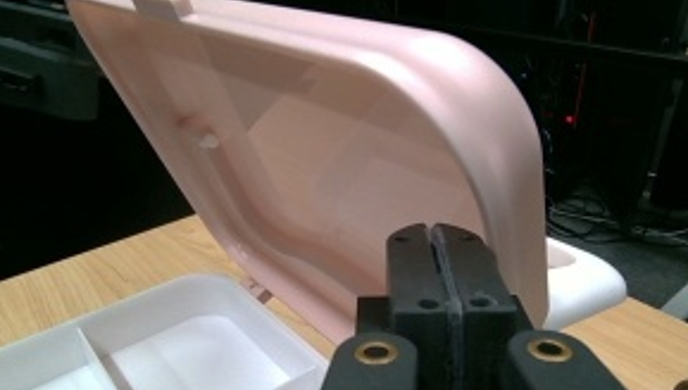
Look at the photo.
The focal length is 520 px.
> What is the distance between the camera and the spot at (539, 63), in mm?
around 1814 millimetres
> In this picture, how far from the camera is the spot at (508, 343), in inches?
around 2.7 inches
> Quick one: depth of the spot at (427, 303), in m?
around 0.079 metres
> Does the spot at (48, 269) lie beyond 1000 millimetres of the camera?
no
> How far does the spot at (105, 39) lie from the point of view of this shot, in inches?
around 10.0 inches
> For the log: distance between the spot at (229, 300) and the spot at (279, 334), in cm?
around 4.9 centimetres
